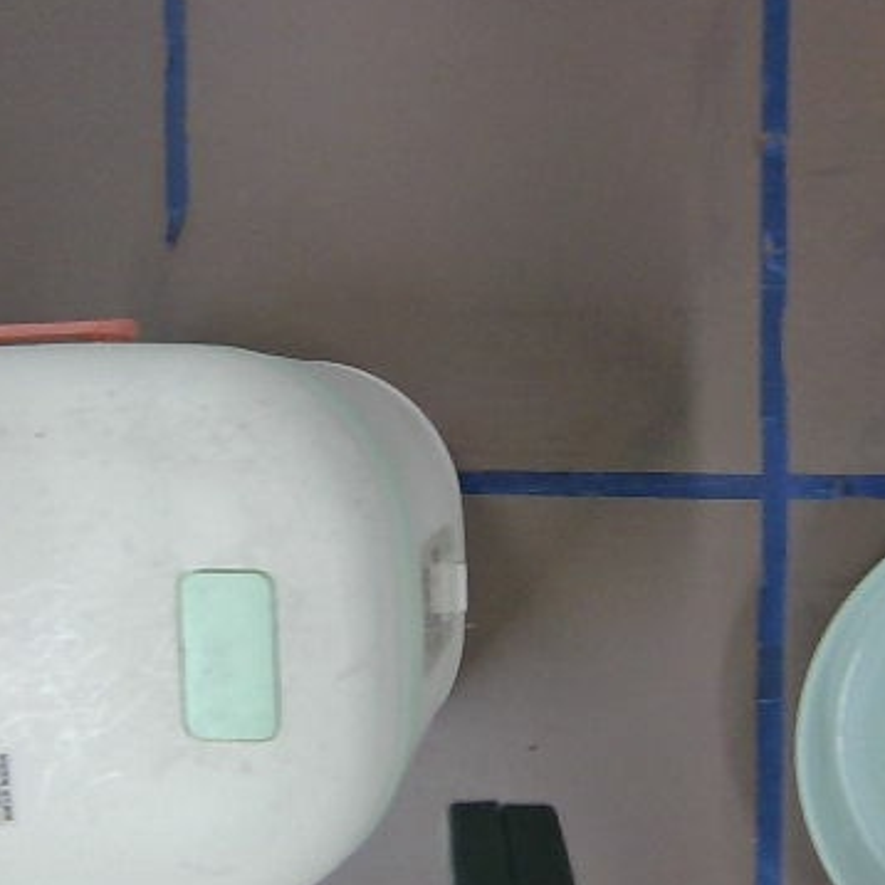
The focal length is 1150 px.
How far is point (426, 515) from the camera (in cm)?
36.8
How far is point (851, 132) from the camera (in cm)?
43.2
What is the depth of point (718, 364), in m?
0.448
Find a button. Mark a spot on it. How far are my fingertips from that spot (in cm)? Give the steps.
Where the fingertips would meet: pixel (499, 873), depth ≈ 16.0 cm
Button: pixel (226, 606), depth ≈ 29.6 cm
Ahead = object depth - fingertip depth = 29.6 - 16.0 = 13.6 cm
Right of the fingertips ≈ -6.1 cm
Down from the fingertips ≈ -2.0 cm
Distance = sqrt(ahead^2 + right^2 + down^2) = sqrt(13.6^2 + (-6.1)^2 + (-2.0)^2) = 15.0 cm
